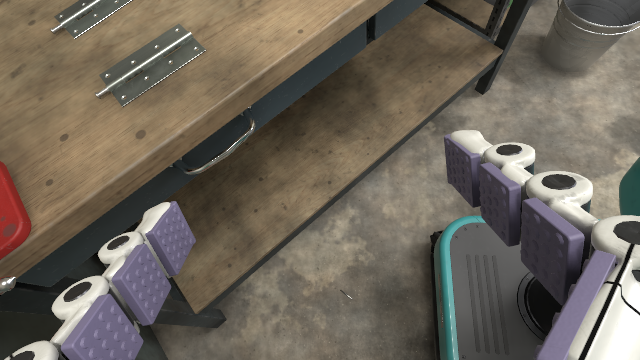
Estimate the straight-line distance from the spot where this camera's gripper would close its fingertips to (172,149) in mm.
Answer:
305

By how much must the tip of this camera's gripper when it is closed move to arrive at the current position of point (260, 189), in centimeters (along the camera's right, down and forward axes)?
(-18.5, 2.6, 93.2)

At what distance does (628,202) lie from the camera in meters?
0.499

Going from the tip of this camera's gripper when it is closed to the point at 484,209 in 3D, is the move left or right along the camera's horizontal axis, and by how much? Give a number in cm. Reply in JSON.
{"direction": "right", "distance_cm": 6.0}

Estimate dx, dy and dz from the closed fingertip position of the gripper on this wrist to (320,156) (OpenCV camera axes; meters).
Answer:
(0.005, -0.081, 0.956)

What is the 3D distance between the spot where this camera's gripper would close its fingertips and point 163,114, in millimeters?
323

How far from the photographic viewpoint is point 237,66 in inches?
16.62

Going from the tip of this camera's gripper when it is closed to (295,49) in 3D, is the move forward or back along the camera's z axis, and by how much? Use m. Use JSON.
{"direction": "forward", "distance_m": 0.275}

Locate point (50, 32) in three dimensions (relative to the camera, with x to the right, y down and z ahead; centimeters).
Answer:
(-39.1, -21.4, 49.5)

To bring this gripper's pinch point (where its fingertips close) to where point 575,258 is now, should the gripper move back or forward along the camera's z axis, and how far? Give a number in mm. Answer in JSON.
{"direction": "back", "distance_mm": 71}

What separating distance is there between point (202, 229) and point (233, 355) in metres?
0.433

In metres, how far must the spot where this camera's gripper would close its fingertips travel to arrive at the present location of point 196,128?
0.298

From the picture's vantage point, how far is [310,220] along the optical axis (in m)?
1.079

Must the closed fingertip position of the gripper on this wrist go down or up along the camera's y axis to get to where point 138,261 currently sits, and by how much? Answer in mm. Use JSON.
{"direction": "down", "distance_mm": 23}

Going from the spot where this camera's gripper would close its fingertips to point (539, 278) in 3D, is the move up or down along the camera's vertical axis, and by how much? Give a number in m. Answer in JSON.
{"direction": "down", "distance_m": 0.022}

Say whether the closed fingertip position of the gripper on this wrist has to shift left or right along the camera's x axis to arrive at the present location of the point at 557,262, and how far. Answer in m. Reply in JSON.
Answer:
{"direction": "right", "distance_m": 0.061}

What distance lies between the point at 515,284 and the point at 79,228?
0.948 m

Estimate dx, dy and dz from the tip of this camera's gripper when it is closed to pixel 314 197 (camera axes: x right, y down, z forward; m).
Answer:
(-0.014, 0.049, 0.898)

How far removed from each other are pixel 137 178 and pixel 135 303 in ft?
1.061

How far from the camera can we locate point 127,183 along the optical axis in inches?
15.33
